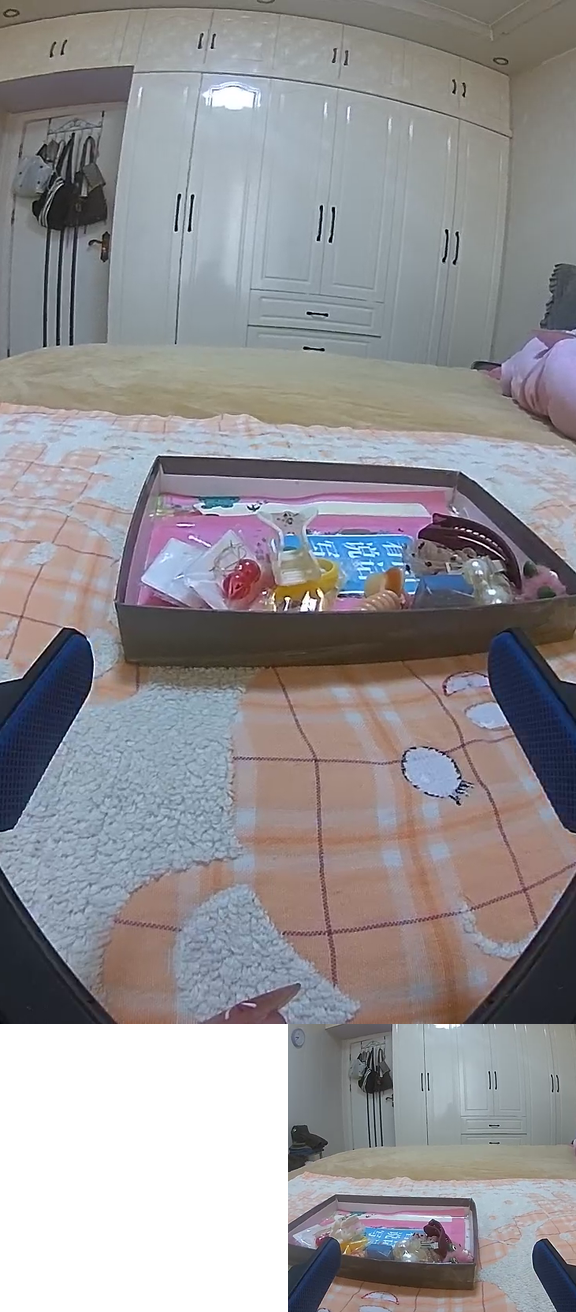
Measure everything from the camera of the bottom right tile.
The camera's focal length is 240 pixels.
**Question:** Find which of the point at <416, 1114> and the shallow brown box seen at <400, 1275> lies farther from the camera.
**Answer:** point at <416, 1114>

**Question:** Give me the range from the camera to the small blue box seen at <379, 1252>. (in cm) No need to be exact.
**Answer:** 27

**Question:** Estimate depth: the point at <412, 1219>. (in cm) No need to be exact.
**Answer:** 45

